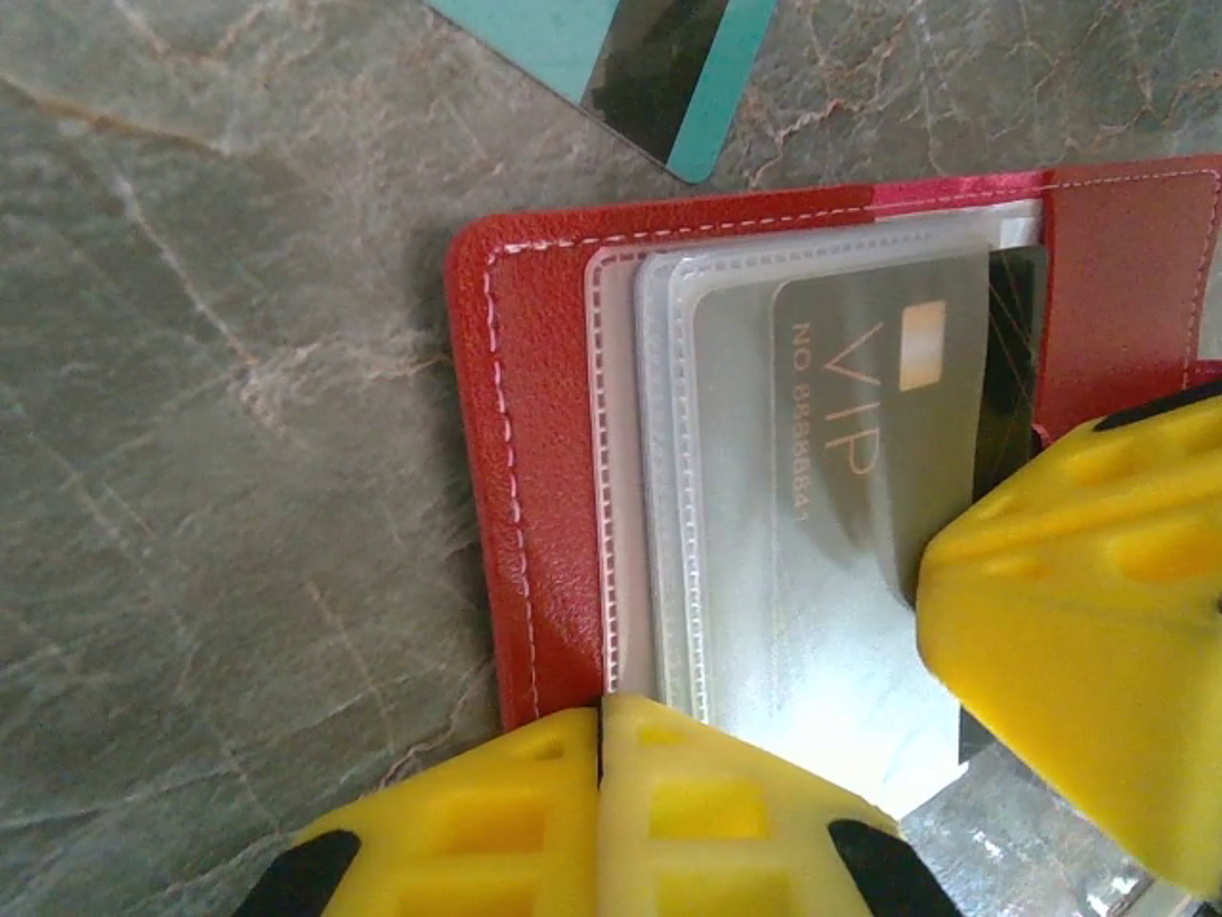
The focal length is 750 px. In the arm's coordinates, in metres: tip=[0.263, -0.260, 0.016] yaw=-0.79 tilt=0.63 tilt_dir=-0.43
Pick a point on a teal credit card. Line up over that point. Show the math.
Teal credit card: pixel (659, 67)
Going straight down, the gripper lands at: (591, 721)
Error right in the picture ≈ 0.010 m
Error up in the picture ≈ 0.078 m
Picture right, in the arm's axes = (cos(yaw), sin(yaw)) = (cos(-0.79), sin(-0.79)) = (0.704, -0.710)
Picture up, in the arm's axes = (-sin(yaw), cos(yaw)) = (0.710, 0.704)
Move = error right × picture right + error up × picture up = 0.010 × (0.704, -0.710) + 0.078 × (0.710, 0.704) = (0.062, 0.048) m
Goal = tip + move = (0.263, -0.260) + (0.062, 0.048) = (0.325, -0.212) m
Length of the move = √(0.062² + 0.048²) = 0.078 m
Lined up to begin with (within 0.02 m)? 0.078 ≥ 0.02, so no
